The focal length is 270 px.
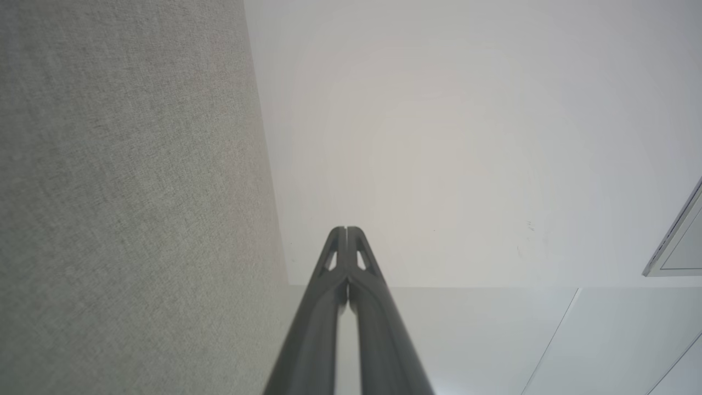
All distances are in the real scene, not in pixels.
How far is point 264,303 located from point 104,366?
0.704ft

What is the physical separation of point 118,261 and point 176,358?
0.298 ft

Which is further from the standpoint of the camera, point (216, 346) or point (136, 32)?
point (216, 346)

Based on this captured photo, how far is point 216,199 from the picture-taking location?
0.247m

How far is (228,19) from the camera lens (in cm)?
29.8

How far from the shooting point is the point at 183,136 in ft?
0.677

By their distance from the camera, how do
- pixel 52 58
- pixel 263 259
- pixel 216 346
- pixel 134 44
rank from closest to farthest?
pixel 52 58 < pixel 134 44 < pixel 216 346 < pixel 263 259

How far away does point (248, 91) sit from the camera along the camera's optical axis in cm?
34.1

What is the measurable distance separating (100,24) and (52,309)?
0.149 m

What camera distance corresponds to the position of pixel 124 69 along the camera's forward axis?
15.6 centimetres

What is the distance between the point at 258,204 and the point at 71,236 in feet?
0.712

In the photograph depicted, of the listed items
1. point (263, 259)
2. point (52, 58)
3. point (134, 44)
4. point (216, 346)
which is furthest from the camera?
point (263, 259)

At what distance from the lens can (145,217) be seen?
0.168m

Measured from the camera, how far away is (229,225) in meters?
0.266

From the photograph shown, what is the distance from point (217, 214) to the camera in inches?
9.73

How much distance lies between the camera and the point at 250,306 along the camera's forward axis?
30.3 cm

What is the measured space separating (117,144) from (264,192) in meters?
0.214

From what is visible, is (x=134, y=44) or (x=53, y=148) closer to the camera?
(x=53, y=148)

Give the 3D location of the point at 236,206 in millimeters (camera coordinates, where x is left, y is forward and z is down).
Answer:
(119, 284, 18)

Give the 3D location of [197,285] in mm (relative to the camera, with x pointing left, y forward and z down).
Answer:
(123, 215, 77)

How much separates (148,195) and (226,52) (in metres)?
0.191

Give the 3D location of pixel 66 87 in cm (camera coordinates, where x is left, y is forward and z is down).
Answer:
(13.8, 12.4, -5.0)

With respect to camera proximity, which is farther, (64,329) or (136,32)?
(136,32)
